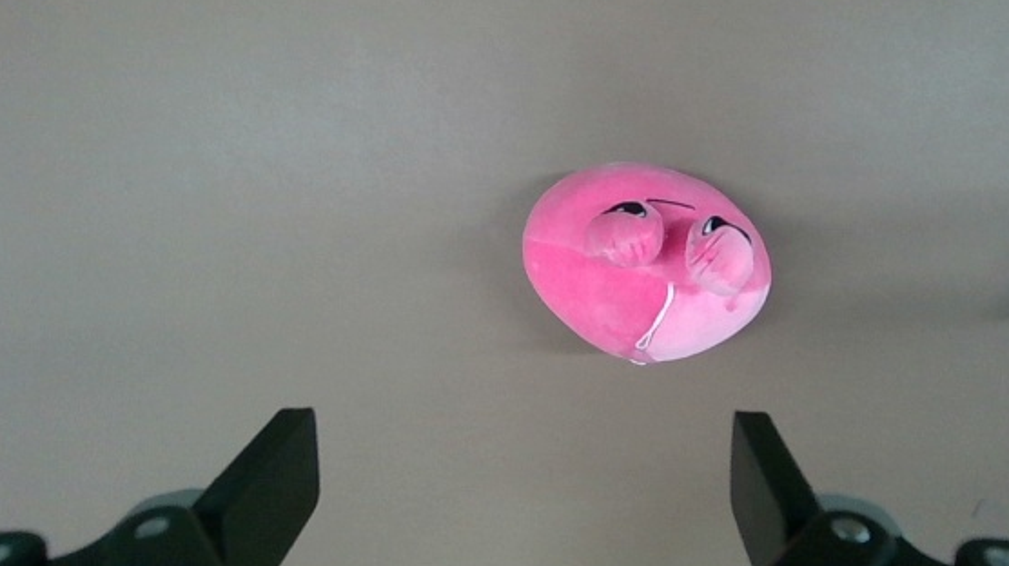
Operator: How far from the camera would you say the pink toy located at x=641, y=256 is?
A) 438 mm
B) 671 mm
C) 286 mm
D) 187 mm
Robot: A)
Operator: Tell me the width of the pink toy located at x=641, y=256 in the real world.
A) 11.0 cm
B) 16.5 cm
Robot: B)
